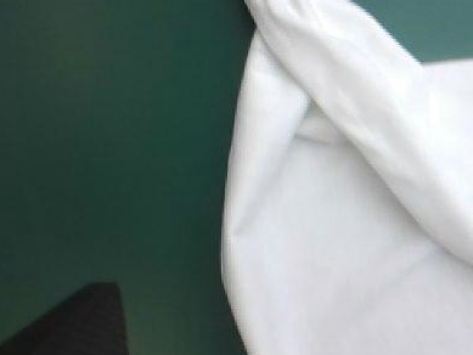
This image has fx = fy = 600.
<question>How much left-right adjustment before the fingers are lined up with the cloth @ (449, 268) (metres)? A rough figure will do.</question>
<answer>0.07 right</answer>
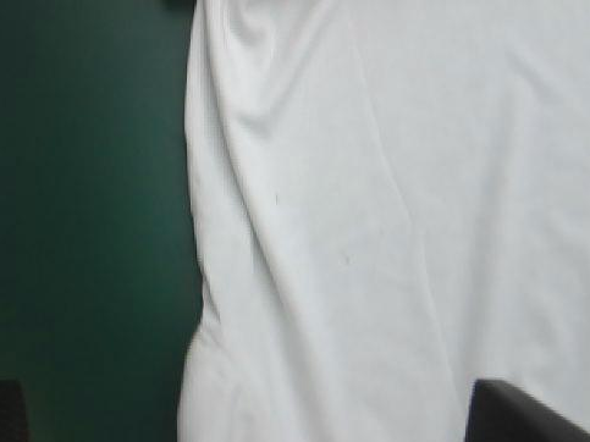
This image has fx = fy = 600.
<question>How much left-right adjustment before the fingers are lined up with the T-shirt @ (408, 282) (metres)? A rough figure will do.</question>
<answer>0.09 right</answer>
